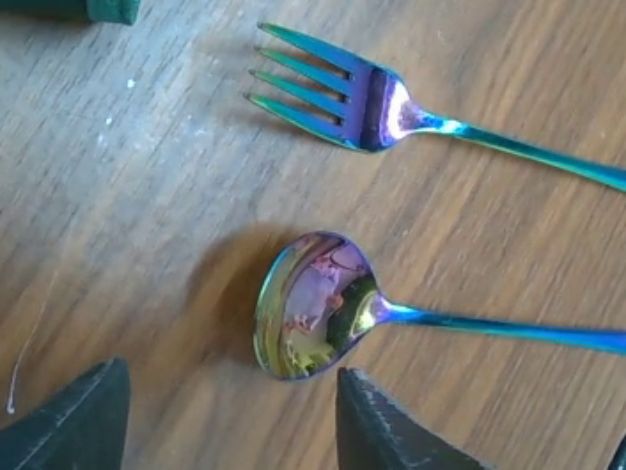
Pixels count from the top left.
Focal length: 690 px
What's the camera depth reading for the point at (140, 93)?
The depth is 16.0 cm.

the depth at the point at (511, 11)?
Somewhere near 21.7 cm.

For this image, determine the depth of the point at (625, 93).
25.1 cm from the camera.

I need to know if the point at (522, 126) is closer than 40 cm to the camera. (Y/N)
Y

Where along the depth axis is the point at (66, 309), counting from the camera?
Roughly 15.8 cm.

camera to the point at (430, 458) distance pls
9.4 cm or so.

Tell me how far into the scene the point at (446, 135) sits, measured from the camera.
Its depth is about 21.0 cm.

